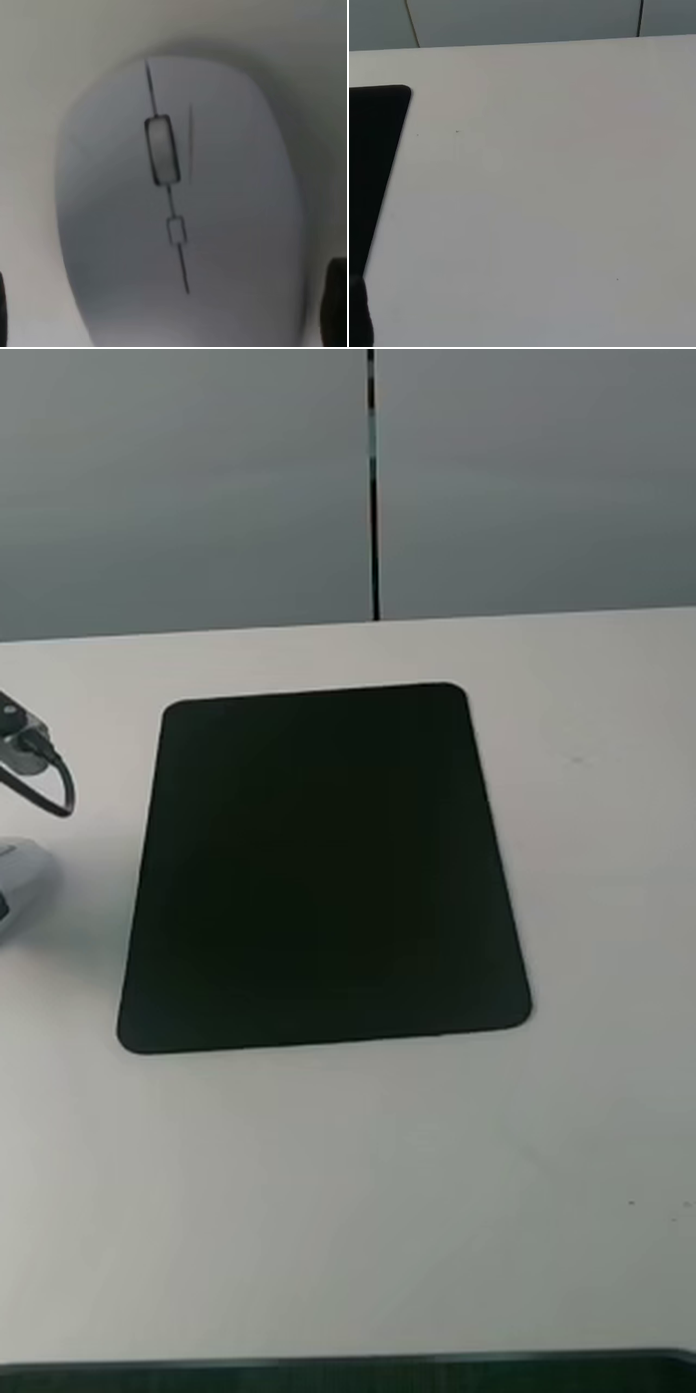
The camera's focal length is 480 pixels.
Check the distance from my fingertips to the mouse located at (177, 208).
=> 2.0 centimeters
